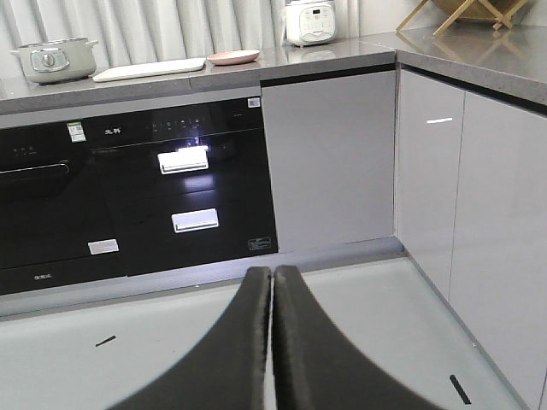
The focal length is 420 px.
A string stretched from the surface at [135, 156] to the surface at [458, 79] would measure 1.03 m.
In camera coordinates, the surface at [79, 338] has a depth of 1.52 m.
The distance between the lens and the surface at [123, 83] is 1.39 m.
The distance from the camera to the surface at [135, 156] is 1.46 m.
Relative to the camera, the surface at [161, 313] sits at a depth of 1.60 m.
